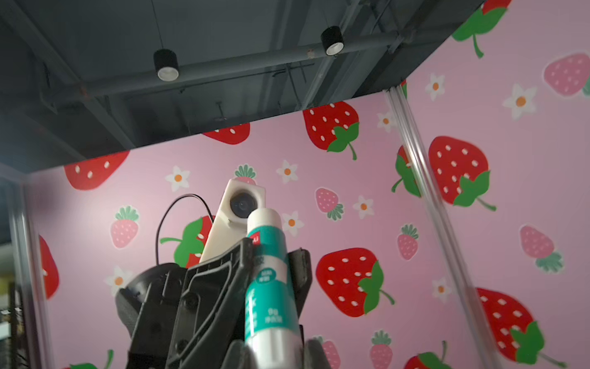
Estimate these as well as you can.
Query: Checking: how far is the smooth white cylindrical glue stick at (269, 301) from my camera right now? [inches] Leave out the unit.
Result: 3.7
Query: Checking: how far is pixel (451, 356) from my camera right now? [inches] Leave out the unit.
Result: 29.0
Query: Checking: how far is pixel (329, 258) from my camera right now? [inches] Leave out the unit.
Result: 28.4
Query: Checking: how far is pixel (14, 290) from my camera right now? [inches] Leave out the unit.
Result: 20.1
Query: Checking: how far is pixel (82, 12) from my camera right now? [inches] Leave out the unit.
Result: 86.0
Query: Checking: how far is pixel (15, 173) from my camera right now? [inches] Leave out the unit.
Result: 21.7
